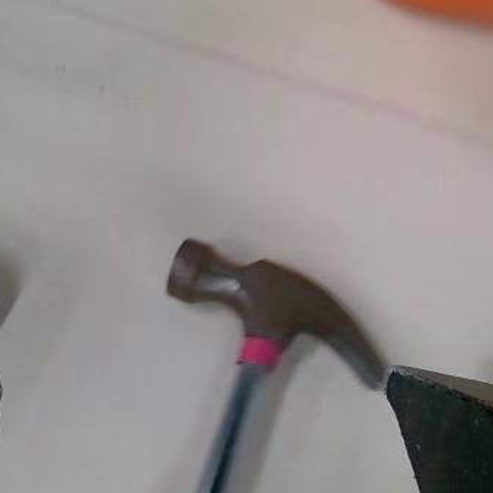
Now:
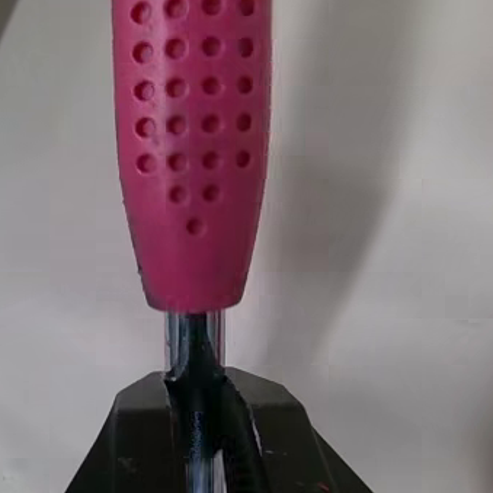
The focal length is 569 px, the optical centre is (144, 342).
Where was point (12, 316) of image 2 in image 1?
out of view
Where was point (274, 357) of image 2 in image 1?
out of view
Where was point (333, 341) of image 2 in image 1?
out of view
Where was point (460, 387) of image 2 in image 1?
out of view
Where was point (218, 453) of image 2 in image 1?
out of view
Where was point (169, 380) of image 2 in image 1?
out of view
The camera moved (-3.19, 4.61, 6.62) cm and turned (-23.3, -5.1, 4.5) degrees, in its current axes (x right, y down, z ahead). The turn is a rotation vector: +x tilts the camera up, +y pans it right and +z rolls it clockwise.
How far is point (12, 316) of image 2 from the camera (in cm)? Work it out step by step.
In image 1: out of view, so can't triangulate
Estimated depth ≈ 12.0 cm
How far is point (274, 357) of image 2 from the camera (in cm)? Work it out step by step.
In image 1: out of view, so can't triangulate
Estimated depth ≈ 11.2 cm
